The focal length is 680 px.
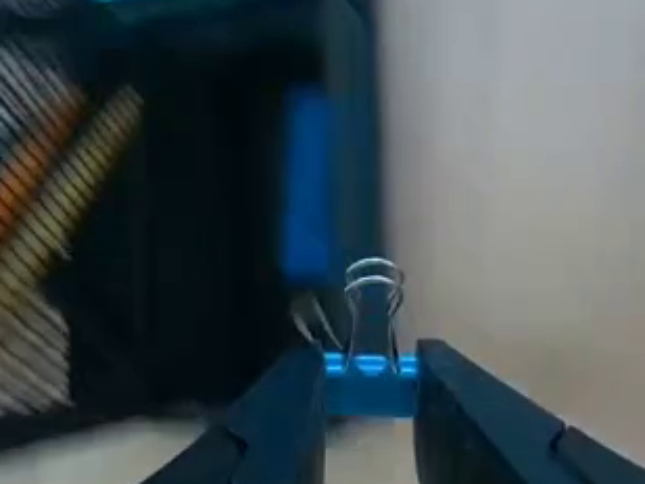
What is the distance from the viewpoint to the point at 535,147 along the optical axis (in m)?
0.172

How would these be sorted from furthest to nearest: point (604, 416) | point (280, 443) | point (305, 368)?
point (604, 416) > point (305, 368) > point (280, 443)

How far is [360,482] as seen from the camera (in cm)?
18.0

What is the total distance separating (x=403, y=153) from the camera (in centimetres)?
18.5

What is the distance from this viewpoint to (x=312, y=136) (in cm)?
18.2

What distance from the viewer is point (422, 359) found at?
101 millimetres

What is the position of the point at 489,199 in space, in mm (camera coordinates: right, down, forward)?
(43, -11, 175)

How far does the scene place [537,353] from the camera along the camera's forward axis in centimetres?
16.7

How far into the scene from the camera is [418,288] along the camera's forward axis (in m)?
0.180

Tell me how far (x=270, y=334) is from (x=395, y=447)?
46 millimetres

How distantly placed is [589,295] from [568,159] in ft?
0.110

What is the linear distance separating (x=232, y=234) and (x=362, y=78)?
5.7 centimetres

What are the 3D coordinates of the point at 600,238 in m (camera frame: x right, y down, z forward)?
(0.066, -0.001, 0.164)

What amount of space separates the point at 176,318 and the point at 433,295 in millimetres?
70

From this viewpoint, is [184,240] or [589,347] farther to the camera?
[184,240]

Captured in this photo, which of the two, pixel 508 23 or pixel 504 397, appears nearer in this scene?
pixel 504 397

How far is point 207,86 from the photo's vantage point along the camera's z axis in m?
0.193

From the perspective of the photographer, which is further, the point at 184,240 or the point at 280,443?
the point at 184,240

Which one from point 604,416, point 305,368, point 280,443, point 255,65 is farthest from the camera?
point 255,65

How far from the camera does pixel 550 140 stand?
0.171 m

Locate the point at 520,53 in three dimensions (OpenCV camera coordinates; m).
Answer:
(0.051, -0.048, 0.176)

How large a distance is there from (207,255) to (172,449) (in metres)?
0.063

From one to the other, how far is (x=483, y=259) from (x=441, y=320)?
0.062ft
